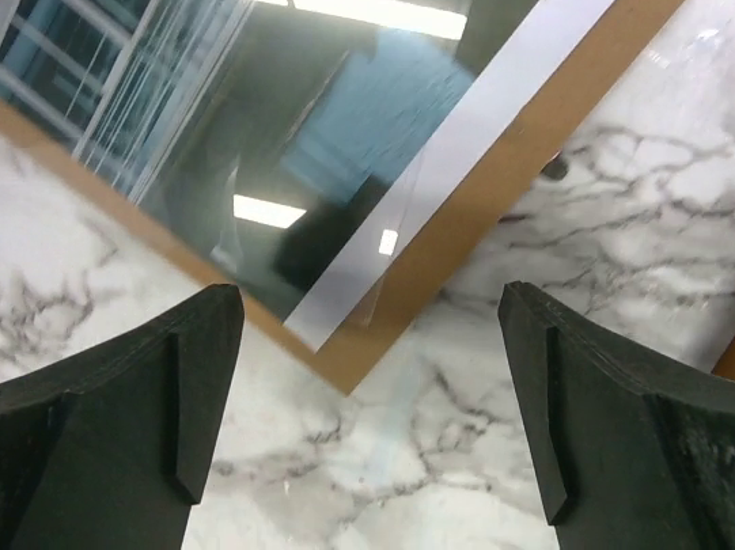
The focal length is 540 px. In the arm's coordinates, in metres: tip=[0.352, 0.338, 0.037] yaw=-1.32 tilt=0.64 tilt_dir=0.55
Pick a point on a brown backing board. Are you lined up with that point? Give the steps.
Brown backing board: pixel (504, 173)
Spot straight below the gripper: (383, 277)
Offset right in the picture ~ 0.034 m
Offset up in the picture ~ 0.034 m
Picture right, in the arm's axes = (cos(yaw), sin(yaw)) = (cos(-1.32), sin(-1.32)) = (0.248, -0.969)
Picture up, in the arm's axes = (-sin(yaw), cos(yaw)) = (0.969, 0.248)
Move = offset right * picture right + offset up * picture up = 0.034 * (0.248, -0.969) + 0.034 * (0.969, 0.248) = (0.041, -0.025) m
Target = tip + move = (0.352, 0.338) + (0.041, -0.025) = (0.393, 0.313) m
Distance to move = sqrt(0.041**2 + (-0.025)**2) = 0.048 m
Lined up (within 0.02 m)? 0.048 >= 0.02, so no
